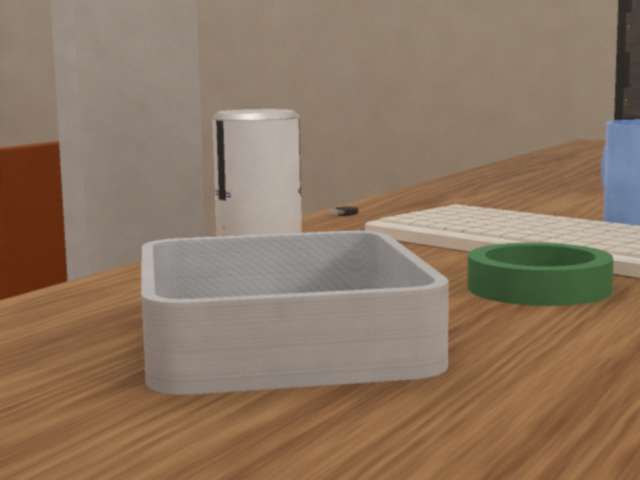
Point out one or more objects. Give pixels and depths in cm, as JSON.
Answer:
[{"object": "mug", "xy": [622, 172], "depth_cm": 89.8}]

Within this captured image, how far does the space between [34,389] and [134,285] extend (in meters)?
0.237

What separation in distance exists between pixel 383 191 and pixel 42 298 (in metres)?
3.842

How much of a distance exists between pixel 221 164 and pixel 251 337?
0.285 m

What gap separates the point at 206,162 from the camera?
4292mm

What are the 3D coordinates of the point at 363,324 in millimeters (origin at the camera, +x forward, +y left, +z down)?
(526, -22, 43)

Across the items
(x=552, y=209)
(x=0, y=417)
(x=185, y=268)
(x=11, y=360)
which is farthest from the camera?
(x=552, y=209)

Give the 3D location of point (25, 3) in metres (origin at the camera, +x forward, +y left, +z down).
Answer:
(3.992, 1.129, -0.907)

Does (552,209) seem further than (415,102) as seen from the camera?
No

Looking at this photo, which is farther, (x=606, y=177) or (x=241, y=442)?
(x=606, y=177)

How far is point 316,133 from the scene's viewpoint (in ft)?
14.444

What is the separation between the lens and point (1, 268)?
2.637 meters

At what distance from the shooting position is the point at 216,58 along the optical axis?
423.2 centimetres

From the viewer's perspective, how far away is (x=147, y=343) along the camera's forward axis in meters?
0.524

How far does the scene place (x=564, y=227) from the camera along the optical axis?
0.881 m

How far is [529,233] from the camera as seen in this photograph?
0.852 meters

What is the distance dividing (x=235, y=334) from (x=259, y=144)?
275 mm

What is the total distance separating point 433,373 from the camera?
540 millimetres
